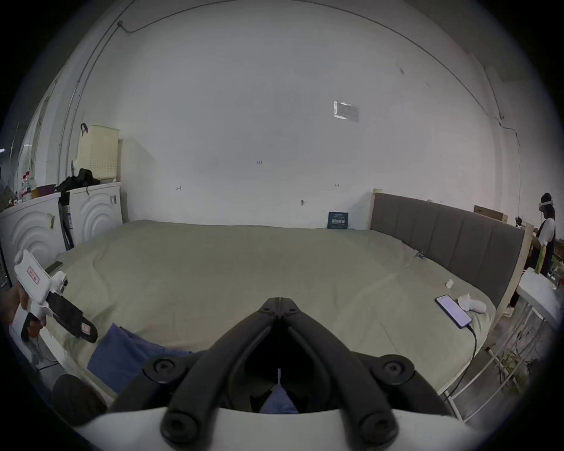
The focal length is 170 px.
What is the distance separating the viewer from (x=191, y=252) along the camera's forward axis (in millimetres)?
672

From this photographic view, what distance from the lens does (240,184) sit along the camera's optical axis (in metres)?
1.196

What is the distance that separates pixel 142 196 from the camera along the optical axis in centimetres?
112.7

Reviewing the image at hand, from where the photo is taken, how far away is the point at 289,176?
1.214 meters

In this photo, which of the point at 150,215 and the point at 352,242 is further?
the point at 150,215

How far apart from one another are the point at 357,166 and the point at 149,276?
4.900ft

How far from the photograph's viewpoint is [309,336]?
65 millimetres

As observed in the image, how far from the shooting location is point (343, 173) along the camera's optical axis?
4.074 ft

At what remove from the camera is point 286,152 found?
3.832ft

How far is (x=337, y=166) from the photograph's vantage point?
122.4 centimetres

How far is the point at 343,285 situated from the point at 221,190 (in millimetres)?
1059

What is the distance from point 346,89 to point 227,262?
1.584 meters

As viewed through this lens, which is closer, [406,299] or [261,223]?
[406,299]

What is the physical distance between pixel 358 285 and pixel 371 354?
0.271 m

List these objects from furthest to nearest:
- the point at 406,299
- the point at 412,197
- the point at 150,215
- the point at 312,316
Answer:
the point at 412,197 > the point at 150,215 > the point at 406,299 > the point at 312,316

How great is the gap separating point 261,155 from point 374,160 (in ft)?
3.124

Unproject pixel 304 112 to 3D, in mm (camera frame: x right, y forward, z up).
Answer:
(173, 1092, 880)

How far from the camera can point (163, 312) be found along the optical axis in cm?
32.1

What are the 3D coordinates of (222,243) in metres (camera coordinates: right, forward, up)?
(-0.312, 0.830, -0.091)

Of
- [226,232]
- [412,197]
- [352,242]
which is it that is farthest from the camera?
[412,197]

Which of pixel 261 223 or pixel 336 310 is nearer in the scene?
pixel 336 310

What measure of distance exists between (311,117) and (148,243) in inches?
54.48

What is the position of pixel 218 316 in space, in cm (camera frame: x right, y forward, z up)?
(-15.7, 35.5, -22.3)
